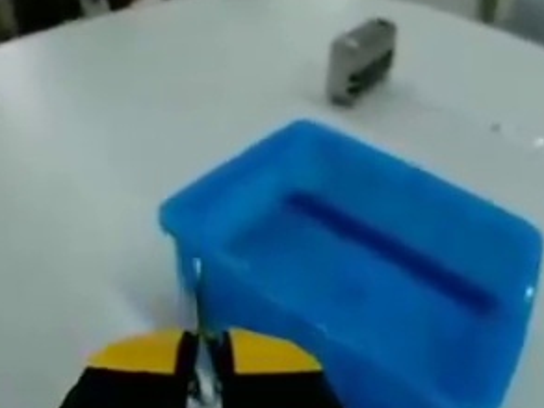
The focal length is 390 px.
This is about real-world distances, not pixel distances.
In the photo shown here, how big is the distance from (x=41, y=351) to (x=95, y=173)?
0.507ft

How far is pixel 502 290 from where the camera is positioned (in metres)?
0.201

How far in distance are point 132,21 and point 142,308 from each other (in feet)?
1.921

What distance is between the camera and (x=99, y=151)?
0.304m

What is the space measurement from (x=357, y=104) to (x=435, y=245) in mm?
213

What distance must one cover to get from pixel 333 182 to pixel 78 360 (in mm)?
180

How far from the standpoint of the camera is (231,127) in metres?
0.344

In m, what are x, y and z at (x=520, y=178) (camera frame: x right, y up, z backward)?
(0.229, 0.012, -0.309)

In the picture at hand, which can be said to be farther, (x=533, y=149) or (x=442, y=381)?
(x=533, y=149)

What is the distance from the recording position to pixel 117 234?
0.237m

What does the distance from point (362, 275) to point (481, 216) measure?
76 millimetres

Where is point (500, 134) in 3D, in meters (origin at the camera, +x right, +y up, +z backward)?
(0.247, 0.061, -0.366)

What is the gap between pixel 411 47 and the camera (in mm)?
559

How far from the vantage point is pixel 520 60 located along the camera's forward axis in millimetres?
579

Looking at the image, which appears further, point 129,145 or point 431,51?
point 431,51

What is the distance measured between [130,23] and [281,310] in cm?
62.2

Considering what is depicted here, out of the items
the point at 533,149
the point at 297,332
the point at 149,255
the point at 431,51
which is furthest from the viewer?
the point at 431,51

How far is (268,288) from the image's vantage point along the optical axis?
0.514 ft

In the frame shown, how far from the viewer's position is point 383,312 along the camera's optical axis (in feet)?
0.674

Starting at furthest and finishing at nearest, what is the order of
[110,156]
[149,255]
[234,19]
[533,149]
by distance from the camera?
[234,19] > [533,149] > [110,156] > [149,255]

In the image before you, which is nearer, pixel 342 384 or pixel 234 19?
pixel 342 384

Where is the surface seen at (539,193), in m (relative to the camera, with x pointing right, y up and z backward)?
(0.240, -0.003, -0.294)

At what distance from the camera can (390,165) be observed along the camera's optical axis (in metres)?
0.223
